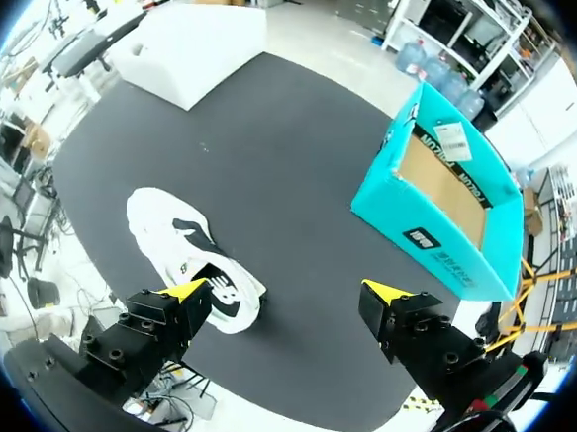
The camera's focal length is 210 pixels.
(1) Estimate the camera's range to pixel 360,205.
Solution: approximately 33.4 cm
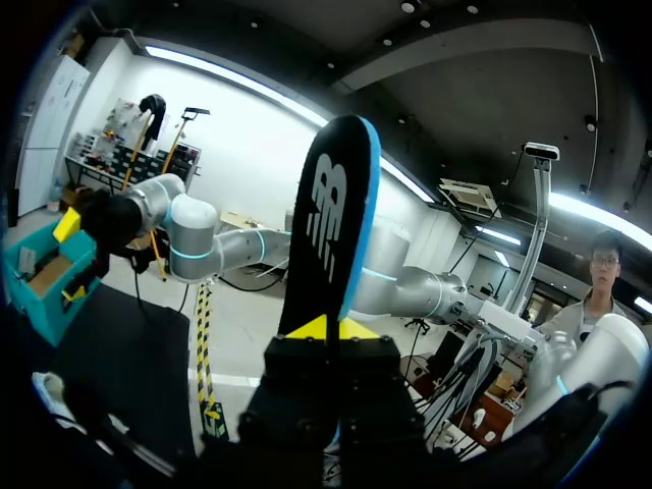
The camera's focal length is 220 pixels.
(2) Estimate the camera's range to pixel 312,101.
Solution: approximately 256.2 cm
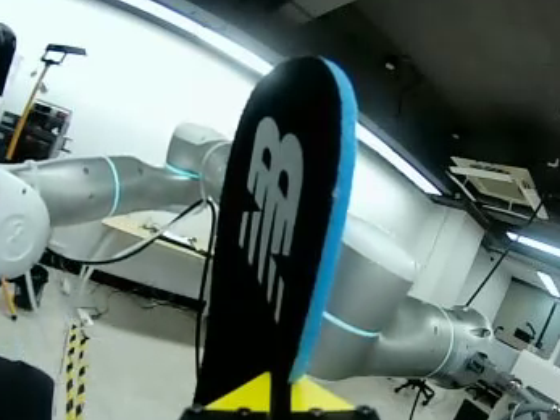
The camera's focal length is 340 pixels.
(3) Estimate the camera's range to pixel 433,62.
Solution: approximately 320.6 cm
